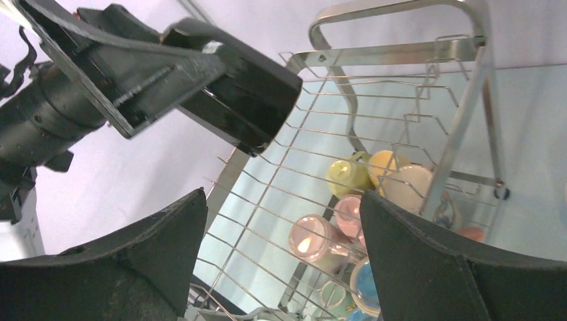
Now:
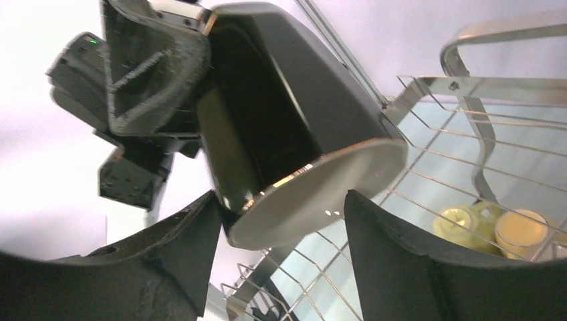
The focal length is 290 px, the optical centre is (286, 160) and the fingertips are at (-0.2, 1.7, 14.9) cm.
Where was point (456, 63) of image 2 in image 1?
[320, 39]
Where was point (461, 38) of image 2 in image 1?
[320, 18]
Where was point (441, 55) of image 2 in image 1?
[309, 34]
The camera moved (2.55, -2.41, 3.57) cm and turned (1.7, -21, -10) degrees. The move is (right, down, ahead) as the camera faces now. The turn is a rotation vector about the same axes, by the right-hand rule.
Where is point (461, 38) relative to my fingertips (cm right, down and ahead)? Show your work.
Same point in image 1: (320, 18)
Lens distortion: small
Without the rotation = (320, 18) rotated by (-1.7, 21, 10) degrees = (464, 29)
Disparity in y = 29 - 38 = -9 px, too small to triangulate
Estimated depth: about 26.5 cm
Right of the camera: about 16.2 cm
Down from the camera: about -11.3 cm
From the fingertips = (right, down, depth) - fingertips = (16.2, -11.3, 26.5) - (-0.2, 1.7, 14.9) = (16.4, -13.0, 11.6) cm
If I closed now, would that point be between the fingertips? no
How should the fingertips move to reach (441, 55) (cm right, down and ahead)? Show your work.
Same point in image 1: (309, 34)
Lens distortion: small
Without the rotation = (309, 34) rotated by (-1.7, 21, 10) degrees = (447, 46)
Disparity in y = 46 - 55 = -9 px, too small to triangulate
Estimated depth: about 29.6 cm
Right of the camera: about 16.1 cm
Down from the camera: about -10.8 cm
From the fingertips = (right, down, depth) - fingertips = (16.1, -10.8, 29.6) - (-0.2, 1.7, 14.9) = (16.3, -12.5, 14.7) cm
If I closed now, would that point be between the fingertips? no
